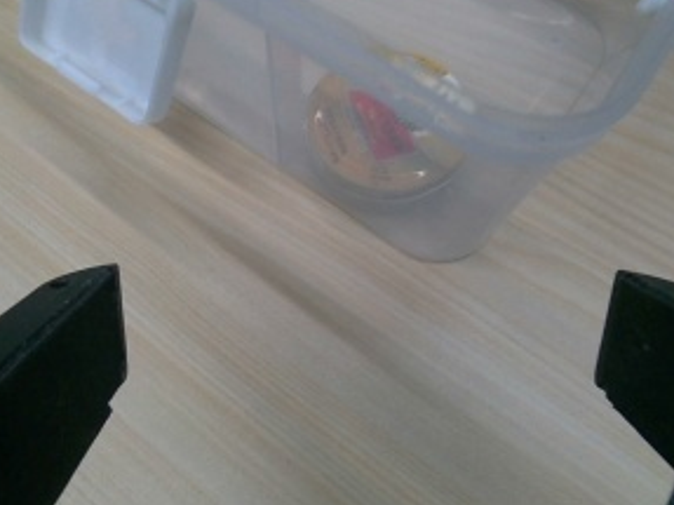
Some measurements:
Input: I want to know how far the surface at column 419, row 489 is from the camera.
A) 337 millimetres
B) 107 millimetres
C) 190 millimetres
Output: C) 190 millimetres
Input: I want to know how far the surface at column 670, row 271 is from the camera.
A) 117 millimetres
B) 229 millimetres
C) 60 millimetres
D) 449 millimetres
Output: B) 229 millimetres
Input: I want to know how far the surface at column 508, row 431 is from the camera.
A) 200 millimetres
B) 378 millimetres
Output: A) 200 millimetres
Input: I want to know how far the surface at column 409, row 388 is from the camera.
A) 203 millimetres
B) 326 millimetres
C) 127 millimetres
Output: A) 203 millimetres
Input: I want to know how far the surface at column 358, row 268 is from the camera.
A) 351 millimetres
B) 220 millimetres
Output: B) 220 millimetres
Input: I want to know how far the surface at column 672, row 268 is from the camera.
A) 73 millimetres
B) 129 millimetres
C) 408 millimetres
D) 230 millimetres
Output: D) 230 millimetres
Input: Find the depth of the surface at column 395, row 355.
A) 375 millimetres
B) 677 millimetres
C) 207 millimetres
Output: C) 207 millimetres
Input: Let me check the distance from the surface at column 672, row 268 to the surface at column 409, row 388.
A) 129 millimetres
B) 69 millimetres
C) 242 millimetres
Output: A) 129 millimetres
